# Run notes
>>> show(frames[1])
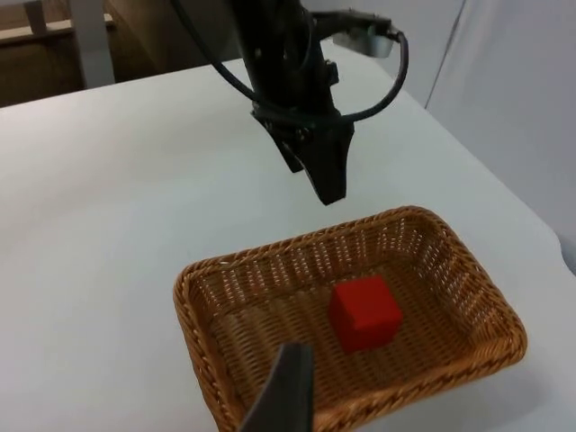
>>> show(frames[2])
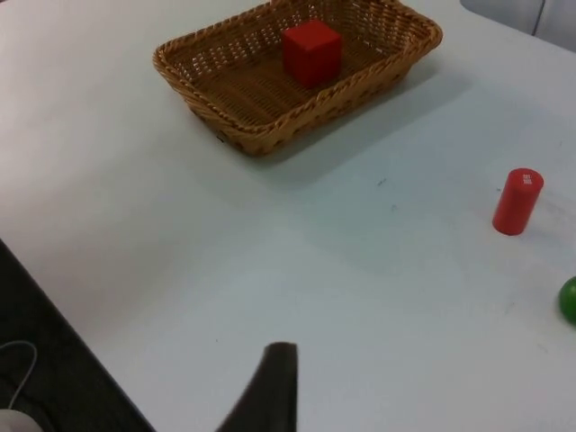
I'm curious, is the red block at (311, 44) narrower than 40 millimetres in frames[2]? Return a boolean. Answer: false
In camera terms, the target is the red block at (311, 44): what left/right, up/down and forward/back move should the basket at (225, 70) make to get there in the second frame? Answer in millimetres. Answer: right by 99 millimetres; up by 12 millimetres; back by 53 millimetres
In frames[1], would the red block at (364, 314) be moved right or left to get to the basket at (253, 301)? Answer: left
